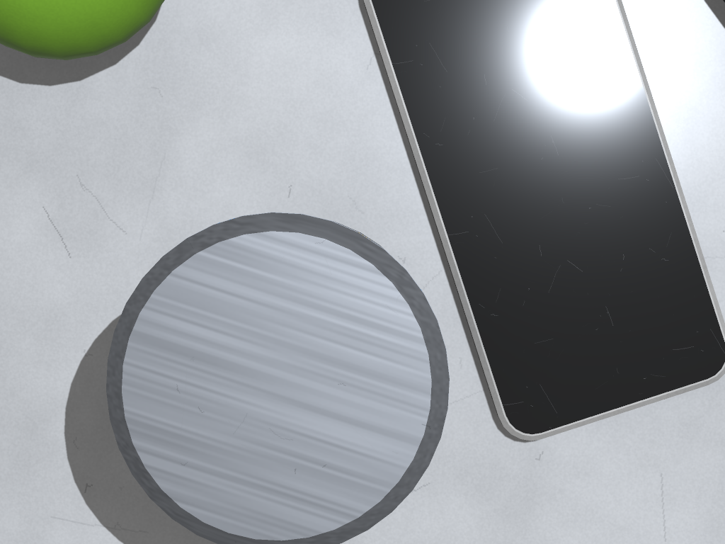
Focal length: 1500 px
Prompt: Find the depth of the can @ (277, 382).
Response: 31.9 cm

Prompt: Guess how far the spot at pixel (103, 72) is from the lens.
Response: 42.7 cm

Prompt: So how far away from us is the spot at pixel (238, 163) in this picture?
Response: 42.8 cm

